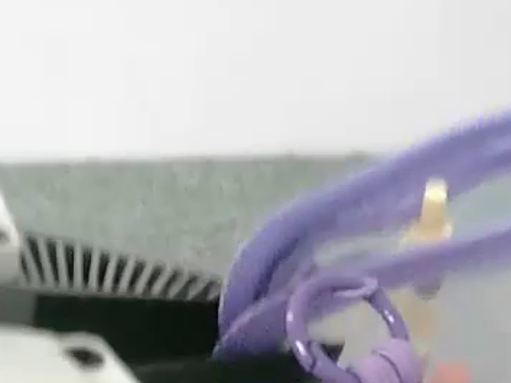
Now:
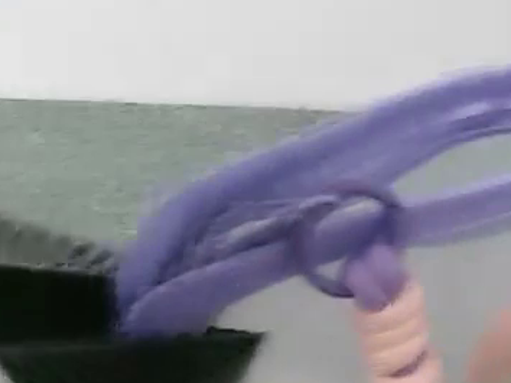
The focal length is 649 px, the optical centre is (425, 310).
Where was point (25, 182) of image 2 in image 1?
hidden
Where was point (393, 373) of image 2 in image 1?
moved
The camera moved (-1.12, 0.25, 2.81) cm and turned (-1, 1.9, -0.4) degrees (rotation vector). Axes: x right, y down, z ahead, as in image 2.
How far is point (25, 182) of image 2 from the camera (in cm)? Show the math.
In image 1: hidden, so can't triangulate
Depth ~ 41.0 cm
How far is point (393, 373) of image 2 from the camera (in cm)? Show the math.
In image 1: it moved, so can't triangulate
Depth ~ 13.0 cm
